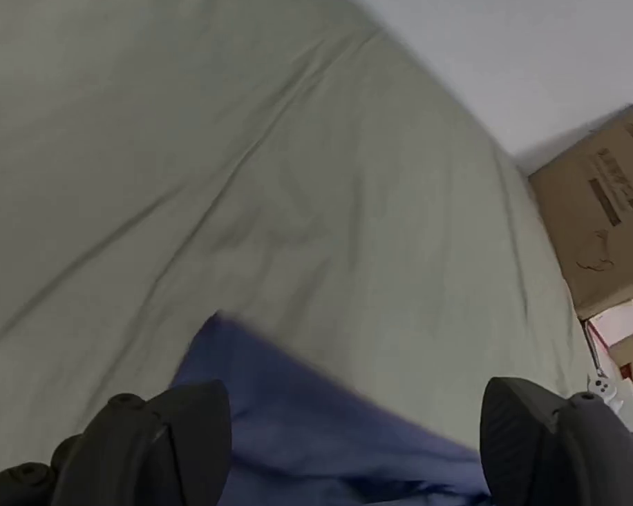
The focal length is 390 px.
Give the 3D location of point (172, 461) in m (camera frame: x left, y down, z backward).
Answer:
(0.033, 0.047, -0.078)

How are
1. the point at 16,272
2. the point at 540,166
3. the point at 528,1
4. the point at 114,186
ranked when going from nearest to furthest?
the point at 16,272 → the point at 114,186 → the point at 528,1 → the point at 540,166

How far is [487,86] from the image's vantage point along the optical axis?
1.063 m

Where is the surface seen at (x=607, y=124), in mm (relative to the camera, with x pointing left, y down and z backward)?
(-1008, -435, -1066)

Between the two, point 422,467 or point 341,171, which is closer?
point 422,467

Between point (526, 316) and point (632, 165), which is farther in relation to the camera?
point (632, 165)

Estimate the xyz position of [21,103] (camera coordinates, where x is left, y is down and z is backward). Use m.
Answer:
(0.186, -0.087, -0.189)

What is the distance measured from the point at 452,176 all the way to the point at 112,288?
58.1 centimetres

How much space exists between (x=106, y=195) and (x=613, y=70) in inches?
54.95

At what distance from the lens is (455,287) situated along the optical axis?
443 millimetres

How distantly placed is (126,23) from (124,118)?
0.120 m

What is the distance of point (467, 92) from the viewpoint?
3.577 ft

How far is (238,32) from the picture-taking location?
0.396m

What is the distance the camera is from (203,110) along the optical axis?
299mm

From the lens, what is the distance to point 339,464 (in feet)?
0.738

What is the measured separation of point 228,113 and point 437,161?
402 millimetres

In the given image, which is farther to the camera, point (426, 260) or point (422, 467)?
point (426, 260)

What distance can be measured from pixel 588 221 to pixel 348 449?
1.119 metres

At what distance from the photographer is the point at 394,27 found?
0.969m

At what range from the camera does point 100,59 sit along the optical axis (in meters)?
0.248

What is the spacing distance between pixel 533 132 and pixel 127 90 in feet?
4.243

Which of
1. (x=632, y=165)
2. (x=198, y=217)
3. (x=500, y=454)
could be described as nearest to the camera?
(x=500, y=454)

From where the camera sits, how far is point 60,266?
17.3cm
